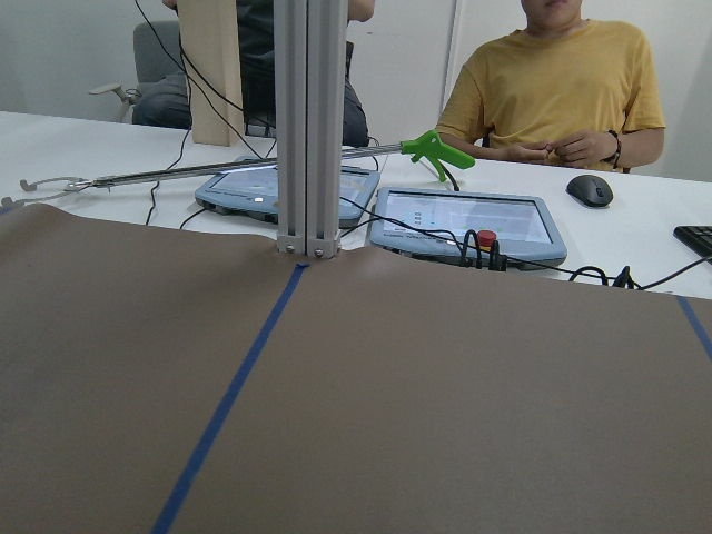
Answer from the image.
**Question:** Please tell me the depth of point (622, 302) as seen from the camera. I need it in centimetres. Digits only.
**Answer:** 53.3

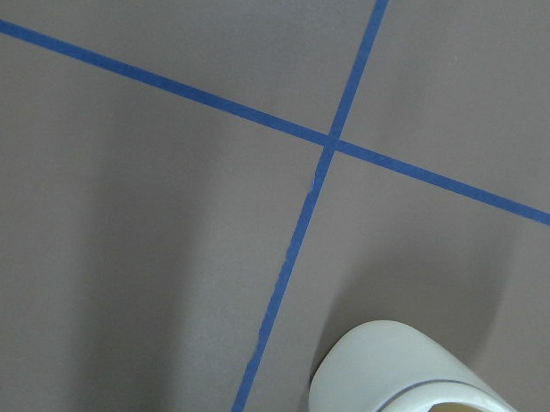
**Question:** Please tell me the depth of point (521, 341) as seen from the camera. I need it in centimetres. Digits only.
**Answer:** 37.9

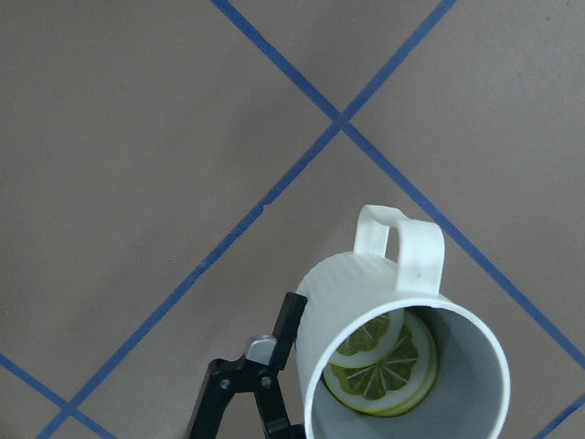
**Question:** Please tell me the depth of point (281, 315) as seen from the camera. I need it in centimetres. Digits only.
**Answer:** 21.5

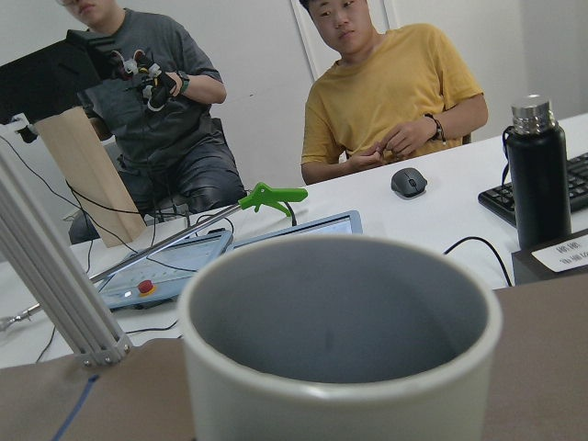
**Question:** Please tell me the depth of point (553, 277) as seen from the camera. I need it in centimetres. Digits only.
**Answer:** 49.0

